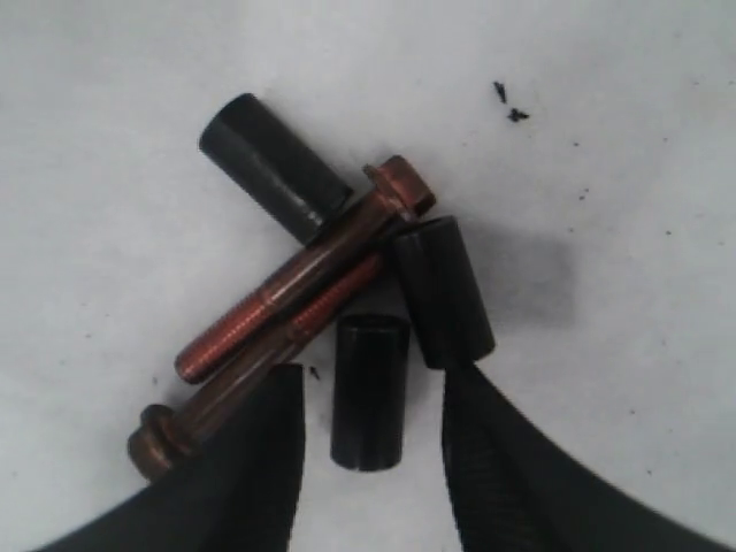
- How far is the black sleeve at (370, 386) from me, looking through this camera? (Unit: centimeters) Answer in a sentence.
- The black sleeve at (370, 386) is at a depth of 13.1 cm.
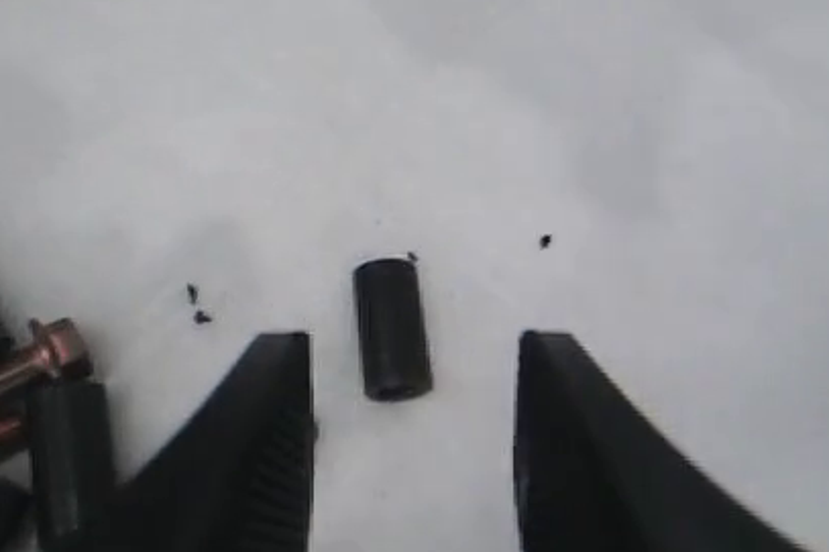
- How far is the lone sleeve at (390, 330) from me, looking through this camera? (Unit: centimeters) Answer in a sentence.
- The lone sleeve at (390, 330) is at a depth of 25.3 cm.
